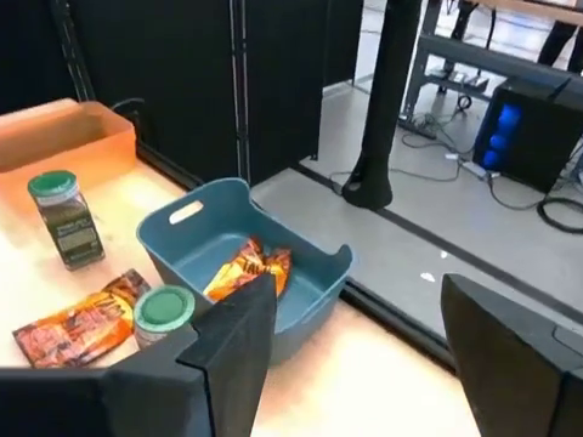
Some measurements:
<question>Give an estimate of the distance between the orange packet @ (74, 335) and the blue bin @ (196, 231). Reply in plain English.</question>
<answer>That's roughly 16.1 cm.</answer>
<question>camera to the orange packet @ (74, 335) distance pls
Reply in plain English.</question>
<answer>Roughly 37.0 cm from the viewpoint.</answer>
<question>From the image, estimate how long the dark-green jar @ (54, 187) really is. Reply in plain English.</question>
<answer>close to 11.0 cm</answer>
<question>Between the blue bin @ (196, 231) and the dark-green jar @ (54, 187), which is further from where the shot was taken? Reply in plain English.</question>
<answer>The blue bin lies farther out.</answer>
